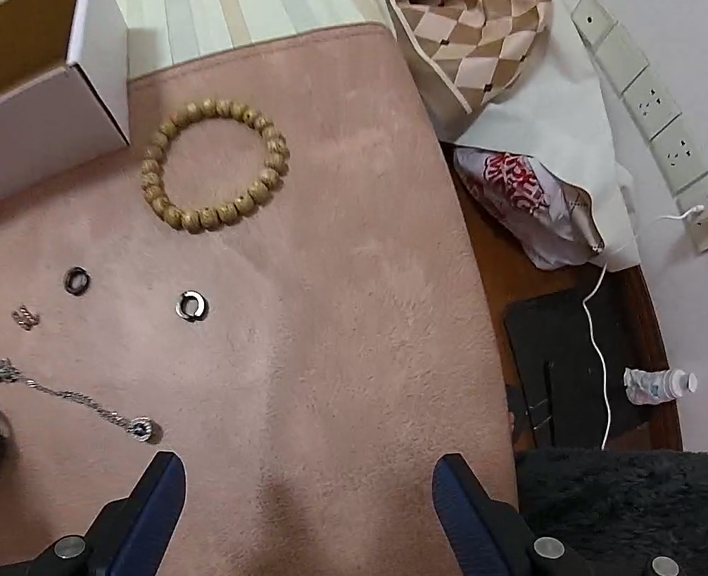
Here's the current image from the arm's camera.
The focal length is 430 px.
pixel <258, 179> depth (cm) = 21
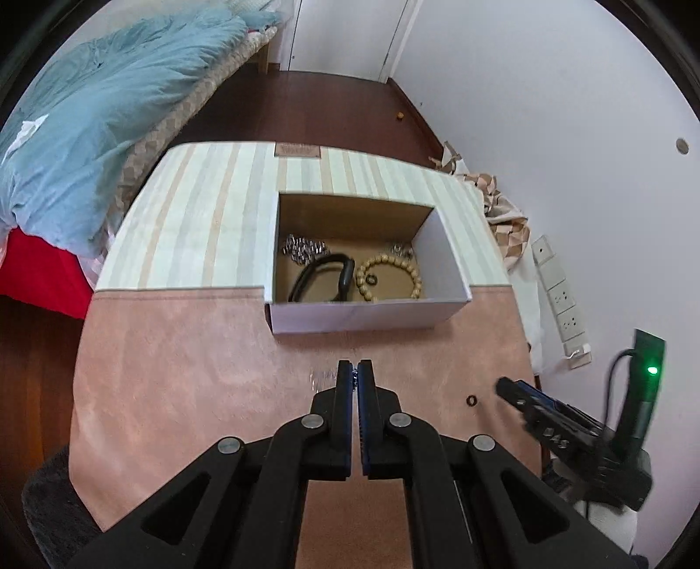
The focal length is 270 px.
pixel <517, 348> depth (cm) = 31
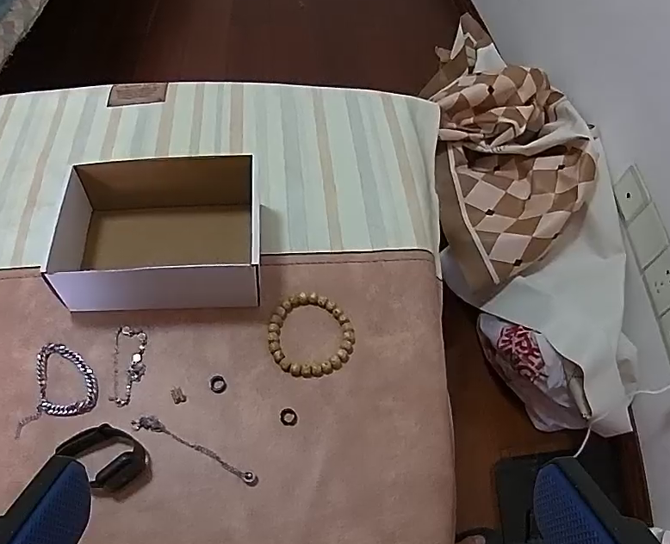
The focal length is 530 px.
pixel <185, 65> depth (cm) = 133
